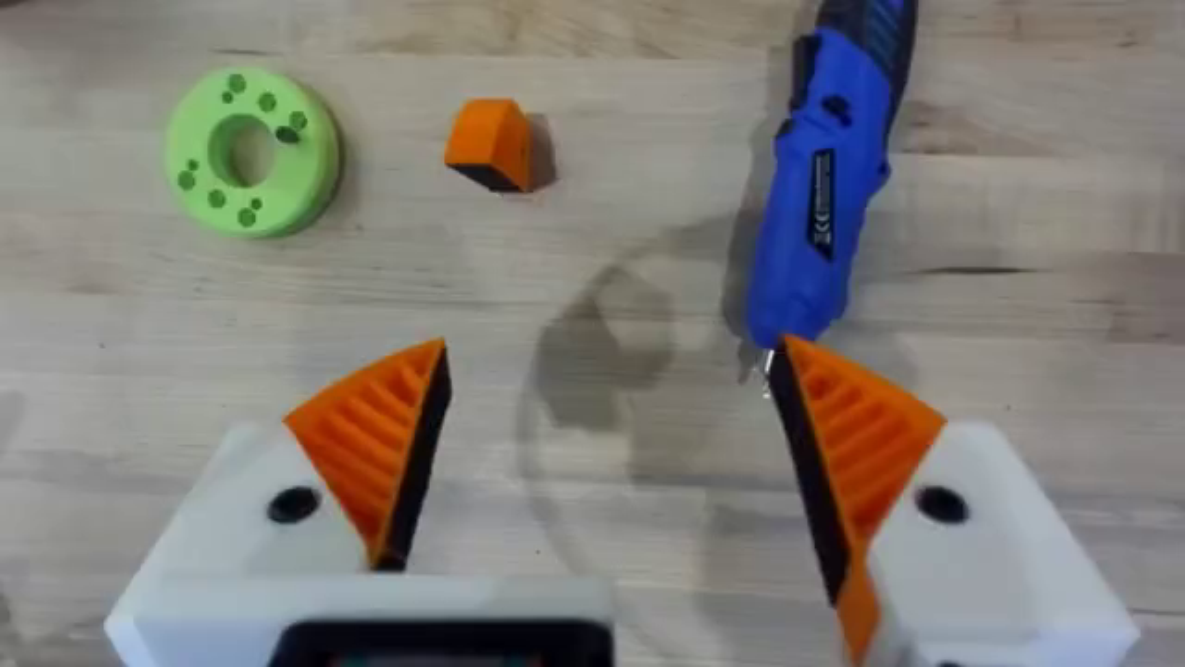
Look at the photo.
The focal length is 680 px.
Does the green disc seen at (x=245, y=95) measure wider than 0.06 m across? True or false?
true
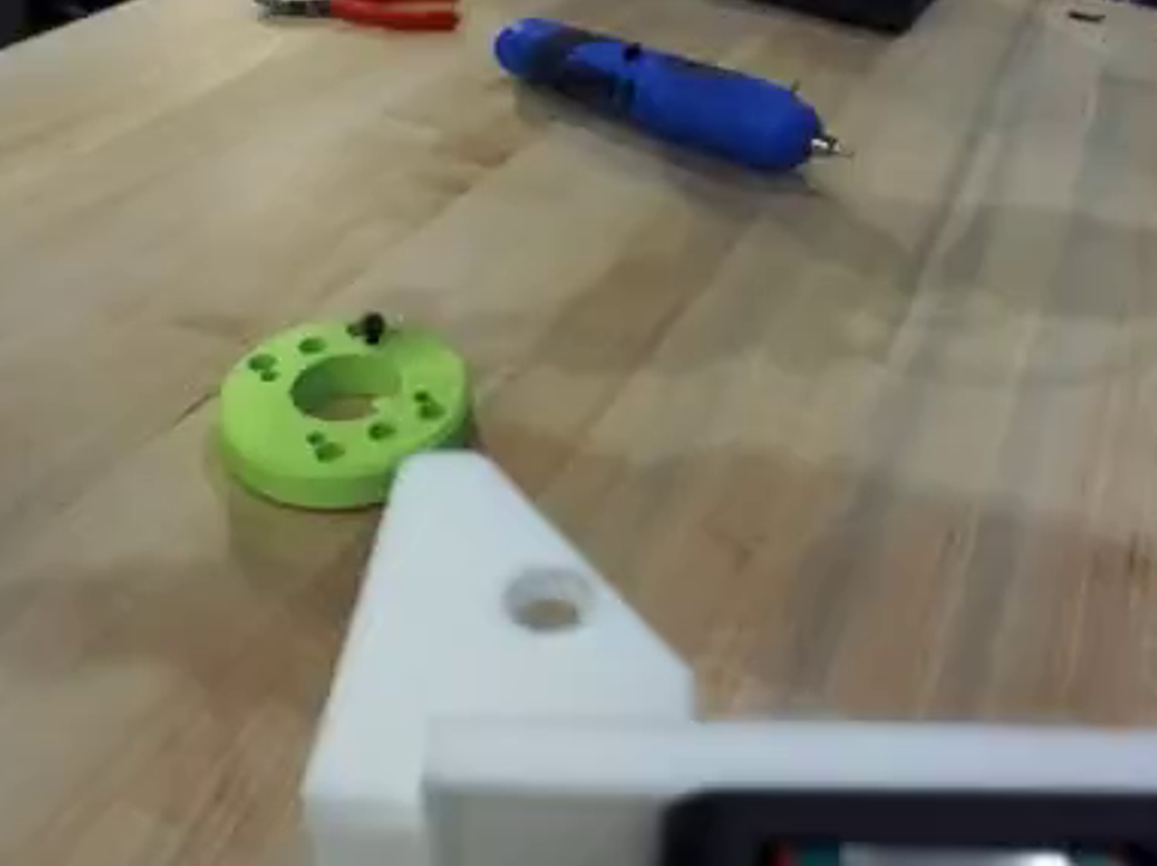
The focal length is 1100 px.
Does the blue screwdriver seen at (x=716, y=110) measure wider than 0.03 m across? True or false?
true
